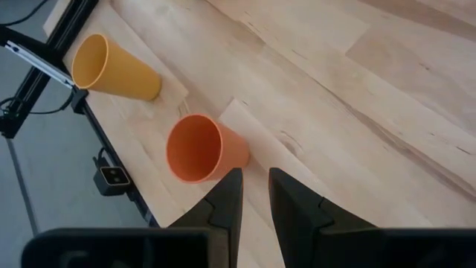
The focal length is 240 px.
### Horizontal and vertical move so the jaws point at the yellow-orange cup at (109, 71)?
Lining the jaws up with the yellow-orange cup at (109, 71) requires a translation of 19.3 cm to the left and 2.1 cm up.

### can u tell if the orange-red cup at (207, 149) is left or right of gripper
With the gripper as reference, the orange-red cup at (207, 149) sits to the left.

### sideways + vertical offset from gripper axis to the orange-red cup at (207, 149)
Aligning the claw with the orange-red cup at (207, 149) in gripper coordinates takes 5.0 cm to the left and 8.1 cm down.

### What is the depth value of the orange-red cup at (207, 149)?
The orange-red cup at (207, 149) is at a depth of 33.8 cm.

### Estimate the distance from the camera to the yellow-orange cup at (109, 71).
The yellow-orange cup at (109, 71) is at a depth of 34.7 cm.

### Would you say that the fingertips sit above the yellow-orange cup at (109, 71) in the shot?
No.

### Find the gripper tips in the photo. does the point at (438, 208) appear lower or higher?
The point at (438, 208) is lower in the photo.

